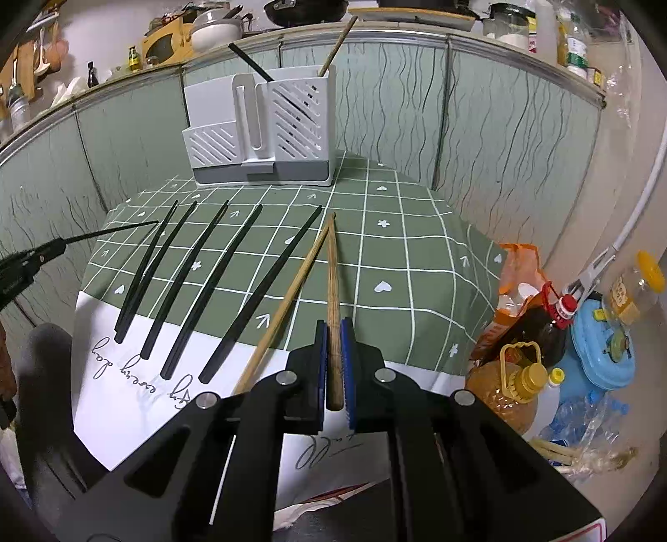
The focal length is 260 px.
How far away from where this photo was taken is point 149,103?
23.05 inches

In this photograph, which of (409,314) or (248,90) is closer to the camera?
(409,314)

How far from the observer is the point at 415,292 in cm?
22.2

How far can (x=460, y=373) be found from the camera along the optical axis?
24.6 cm

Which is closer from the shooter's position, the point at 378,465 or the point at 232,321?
the point at 378,465

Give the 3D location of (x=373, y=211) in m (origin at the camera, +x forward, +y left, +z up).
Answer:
(0.322, -0.054, 0.071)

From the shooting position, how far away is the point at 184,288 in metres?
0.227

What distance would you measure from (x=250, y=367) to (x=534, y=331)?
0.529 m

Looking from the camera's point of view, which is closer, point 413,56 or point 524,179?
point 413,56

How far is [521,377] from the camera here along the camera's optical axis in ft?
0.893

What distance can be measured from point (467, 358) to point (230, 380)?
25.2cm

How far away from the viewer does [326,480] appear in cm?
12.7

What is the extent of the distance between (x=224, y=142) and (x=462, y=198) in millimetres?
587

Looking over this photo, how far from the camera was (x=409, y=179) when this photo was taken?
39.8 centimetres

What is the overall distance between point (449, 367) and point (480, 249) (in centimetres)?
16.6

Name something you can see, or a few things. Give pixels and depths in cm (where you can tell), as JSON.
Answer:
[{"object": "brown wooden chopstick", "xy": [332, 267]}, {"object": "blue container", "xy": [600, 355]}, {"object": "snack bag", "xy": [519, 271], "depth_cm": 53.8}]

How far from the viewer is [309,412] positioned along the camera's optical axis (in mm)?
68

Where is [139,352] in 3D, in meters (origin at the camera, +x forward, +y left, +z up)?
(0.171, 0.170, -0.076)
